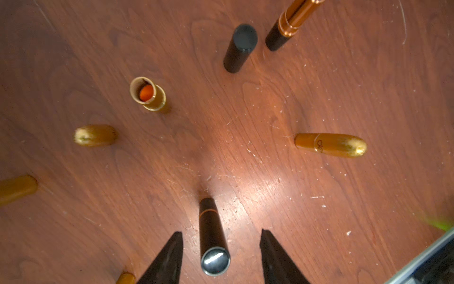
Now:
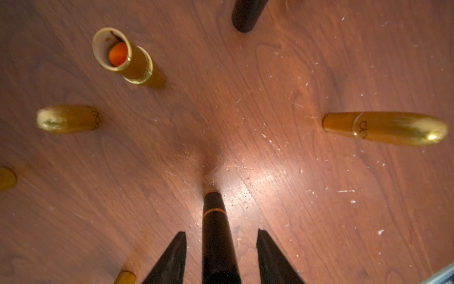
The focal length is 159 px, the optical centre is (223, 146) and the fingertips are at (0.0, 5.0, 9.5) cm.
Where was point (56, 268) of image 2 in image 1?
[61, 271]
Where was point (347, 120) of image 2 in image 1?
[310, 139]
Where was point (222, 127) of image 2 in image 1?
[215, 144]
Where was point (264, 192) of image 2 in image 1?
[250, 198]
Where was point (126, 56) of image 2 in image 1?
[152, 94]
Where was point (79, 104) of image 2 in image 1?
[101, 123]
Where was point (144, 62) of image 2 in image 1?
[161, 96]
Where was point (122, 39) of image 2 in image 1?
[149, 83]
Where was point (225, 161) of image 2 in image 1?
[217, 171]
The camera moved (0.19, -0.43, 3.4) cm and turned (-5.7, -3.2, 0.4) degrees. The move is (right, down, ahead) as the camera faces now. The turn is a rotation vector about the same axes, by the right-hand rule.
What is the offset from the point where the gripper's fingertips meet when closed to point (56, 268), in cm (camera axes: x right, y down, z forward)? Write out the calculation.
Same point in image 1: (61, 271)
Lens distortion: small
With the camera's turn undone = (61, 271) rotated by (5.7, 3.2, -0.4) degrees = (89, 243)
Parallax in x = 89 - 56 = 33 px
Pixels from centre = 89 - 223 = -134 px
Depth = (focal length * move right - pixels from centre * move ahead) / parallax = (159 * 0.19 - (-134) * 3.4) / 33 = (30.21 - (-455.6)) / 33 = 485.81 / 33 = 14.7 cm
Right of the camera ~ -15.5 cm
Down from the camera ~ 10.6 cm
From the fingertips = (right, down, depth) - fingertips = (-15.5, 10.6, 14.7) - (0.0, 5.0, 9.5) = (-15.5, 5.6, 5.2) cm
If I closed now, would that point be between the fingertips? no
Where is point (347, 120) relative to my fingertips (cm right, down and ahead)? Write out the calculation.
Same point in image 1: (310, 139)
Lens distortion: small
With the camera's turn undone = (310, 139) rotated by (5.7, 3.2, -0.4) degrees = (323, 122)
Parallax in x = 323 - 347 = -24 px
Pixels from centre = 323 - 223 = 100 px
Depth = (focal length * move right - pixels from centre * move ahead) / parallax = (159 * 0.19 - 100 * 3.4) / (-24) = (30.21 - 340) / (-24) = -309.79 / (-24) = 12.9 cm
Right of the camera ~ 10.1 cm
Down from the camera ~ -1.9 cm
From the fingertips = (right, down, depth) - fingertips = (10.1, -1.9, 12.9) - (0.0, 5.0, 9.5) = (10.1, -6.9, 3.4) cm
If I closed now, would that point be between the fingertips? no
